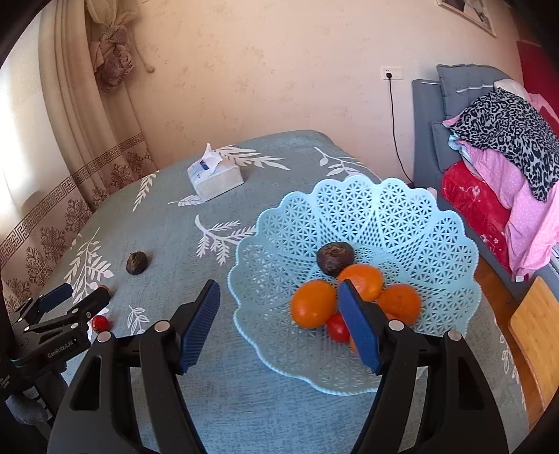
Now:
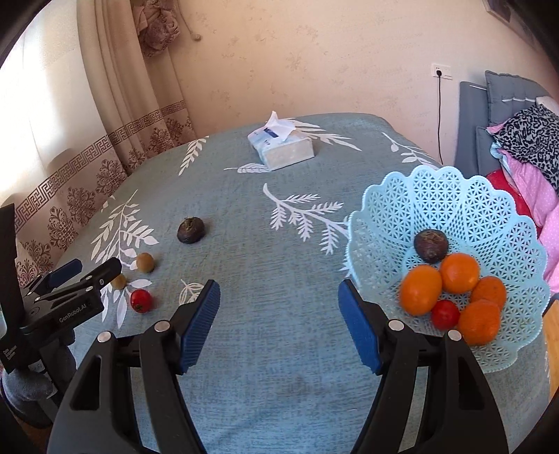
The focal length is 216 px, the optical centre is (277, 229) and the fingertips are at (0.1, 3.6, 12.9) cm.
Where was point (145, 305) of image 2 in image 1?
[103, 328]
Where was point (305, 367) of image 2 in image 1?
[213, 373]
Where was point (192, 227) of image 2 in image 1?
[136, 261]
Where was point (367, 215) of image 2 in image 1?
[263, 238]
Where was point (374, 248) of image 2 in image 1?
[271, 268]
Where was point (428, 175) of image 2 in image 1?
[333, 188]
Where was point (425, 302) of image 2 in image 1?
[315, 316]
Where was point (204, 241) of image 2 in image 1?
[146, 272]
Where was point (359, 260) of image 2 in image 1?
[249, 281]
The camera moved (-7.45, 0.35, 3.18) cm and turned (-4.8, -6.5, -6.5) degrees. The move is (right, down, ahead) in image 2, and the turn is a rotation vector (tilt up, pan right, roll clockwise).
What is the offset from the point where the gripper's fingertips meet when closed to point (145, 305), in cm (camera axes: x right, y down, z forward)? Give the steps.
Match in image 1: (103, 328)
Lens distortion: too large to triangulate
Depth ≈ 19.7 cm
Right of the camera ≈ -14.8 cm
Down from the camera ≈ 8.5 cm
From the fingertips = (right, down, depth) − fingertips = (-14.8, 8.5, 19.7) − (0.1, 3.6, 12.9) = (-14.9, 4.9, 6.8) cm
Between the fingers? no
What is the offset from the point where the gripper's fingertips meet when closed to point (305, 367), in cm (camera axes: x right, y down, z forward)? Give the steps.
Match in image 1: (213, 373)
Lens distortion: too large to triangulate
Depth ≈ 14.1 cm
Right of the camera ≈ 2.2 cm
Down from the camera ≈ 10.7 cm
From the fingertips = (right, down, depth) − fingertips = (2.2, 10.7, 14.1) − (0.1, 3.6, 12.9) = (2.1, 7.1, 1.2) cm
Between the fingers? no
